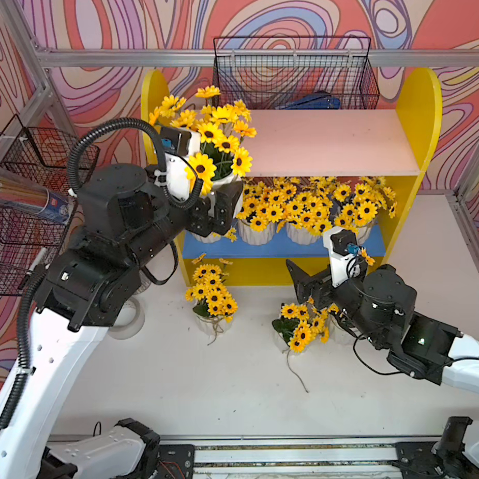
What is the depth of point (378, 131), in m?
0.782
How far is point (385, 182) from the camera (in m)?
0.897
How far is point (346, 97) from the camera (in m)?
1.027
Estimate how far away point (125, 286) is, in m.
0.413
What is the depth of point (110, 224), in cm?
38.9
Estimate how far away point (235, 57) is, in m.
0.887
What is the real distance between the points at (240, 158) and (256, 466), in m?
0.624
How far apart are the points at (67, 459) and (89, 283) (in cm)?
26.2
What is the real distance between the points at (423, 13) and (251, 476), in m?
1.058
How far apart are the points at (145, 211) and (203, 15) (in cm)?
64.7
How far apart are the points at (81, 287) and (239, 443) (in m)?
0.568
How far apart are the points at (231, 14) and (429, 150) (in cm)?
54.2
